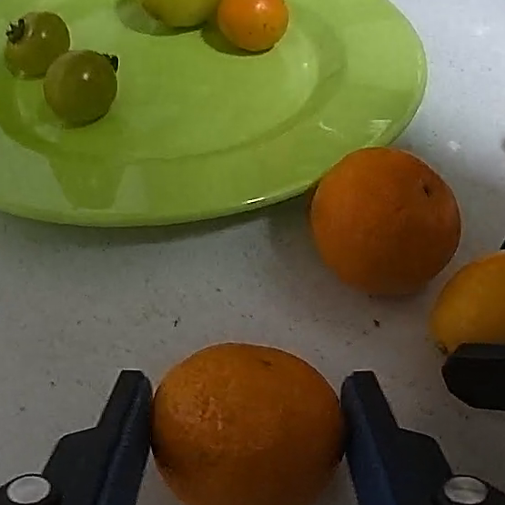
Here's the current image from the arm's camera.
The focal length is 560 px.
Is the bigger orange at pixel (x=385, y=217) less than 6 centimeters wide from edge to edge?
a. No
b. Yes
b. Yes

Judging by depth from the camera, is the green plate at pixel (x=344, y=99) farther or closer than the bigger orange at pixel (x=385, y=217)?
a. closer
b. farther
b. farther

On the image's horizontal axis, does the bigger orange at pixel (x=385, y=217) fall left or right of the smaller yellow-orange fruit at pixel (x=499, y=299)?
a. right
b. left
b. left

To get to the green plate at pixel (x=344, y=99), does the smaller yellow-orange fruit at pixel (x=499, y=299) need to travel up or down in the frame?
a. down
b. up
b. up

To get to the green plate at pixel (x=344, y=99) in this view, which way must the smaller yellow-orange fruit at pixel (x=499, y=299) slide, left or right?
a. left
b. right
a. left

Compared with the green plate at pixel (x=344, y=99), is the bigger orange at pixel (x=385, y=217) down or up in the picture?
a. down
b. up
a. down

